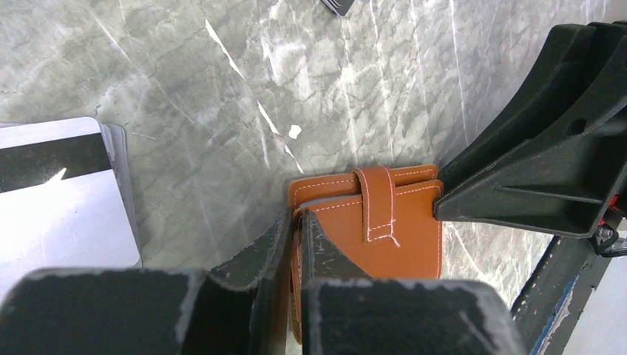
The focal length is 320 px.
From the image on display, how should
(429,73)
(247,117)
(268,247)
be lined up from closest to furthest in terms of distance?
(268,247), (247,117), (429,73)

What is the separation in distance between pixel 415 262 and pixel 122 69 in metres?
0.175

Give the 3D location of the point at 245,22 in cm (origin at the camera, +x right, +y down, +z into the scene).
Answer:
(-3.1, -7.1, 14.3)

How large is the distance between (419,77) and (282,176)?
0.116 m

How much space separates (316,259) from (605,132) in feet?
0.515

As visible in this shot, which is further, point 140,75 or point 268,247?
point 140,75

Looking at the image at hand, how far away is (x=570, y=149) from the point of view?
161 mm

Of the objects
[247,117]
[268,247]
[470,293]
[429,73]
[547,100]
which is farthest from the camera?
[429,73]

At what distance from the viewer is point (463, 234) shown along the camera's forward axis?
0.243m

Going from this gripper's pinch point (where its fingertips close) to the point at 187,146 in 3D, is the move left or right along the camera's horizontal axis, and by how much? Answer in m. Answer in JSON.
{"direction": "left", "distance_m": 0.047}

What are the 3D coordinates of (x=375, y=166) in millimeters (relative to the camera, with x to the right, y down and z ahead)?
(37, -8, 190)

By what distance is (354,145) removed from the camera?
0.181 m

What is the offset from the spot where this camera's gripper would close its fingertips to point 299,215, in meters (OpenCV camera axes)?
(0.000, -0.002, -0.011)

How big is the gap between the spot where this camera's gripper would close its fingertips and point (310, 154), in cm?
3.5

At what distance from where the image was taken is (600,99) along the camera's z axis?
0.143 m

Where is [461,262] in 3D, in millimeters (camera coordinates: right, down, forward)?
(115, 64, 245)

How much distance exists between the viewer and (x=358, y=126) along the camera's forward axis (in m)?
0.182

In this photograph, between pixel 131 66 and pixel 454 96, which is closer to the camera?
pixel 131 66

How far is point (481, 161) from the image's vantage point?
0.193 m

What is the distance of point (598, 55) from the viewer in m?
0.160

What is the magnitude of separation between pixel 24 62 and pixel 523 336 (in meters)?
0.409

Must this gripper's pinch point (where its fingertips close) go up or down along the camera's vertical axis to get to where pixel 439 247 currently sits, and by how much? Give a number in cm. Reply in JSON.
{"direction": "down", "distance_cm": 2.5}

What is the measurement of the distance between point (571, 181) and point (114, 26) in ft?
0.745

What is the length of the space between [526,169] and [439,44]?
0.101m

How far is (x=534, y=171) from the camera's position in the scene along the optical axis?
169mm

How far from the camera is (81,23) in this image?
11.2cm

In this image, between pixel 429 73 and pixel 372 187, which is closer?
pixel 372 187
